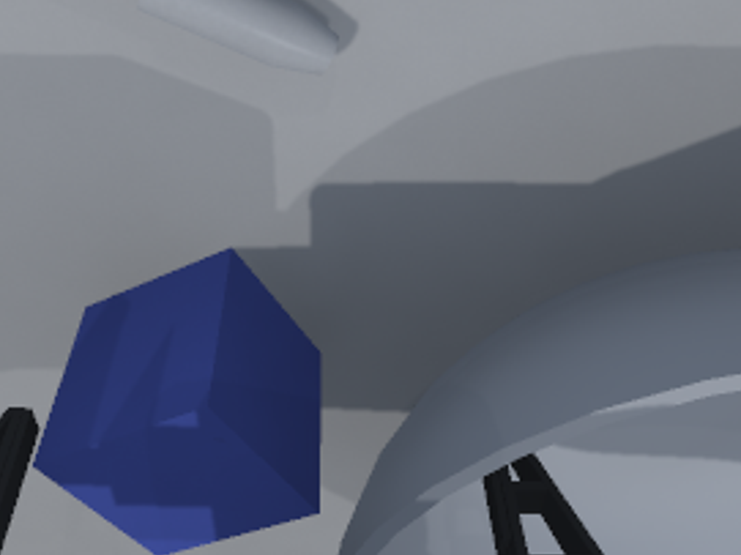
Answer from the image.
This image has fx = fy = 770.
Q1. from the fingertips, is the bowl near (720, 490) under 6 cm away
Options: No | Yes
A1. No

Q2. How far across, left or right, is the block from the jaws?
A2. 0.8 cm to the left

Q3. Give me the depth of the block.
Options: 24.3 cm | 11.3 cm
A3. 11.3 cm

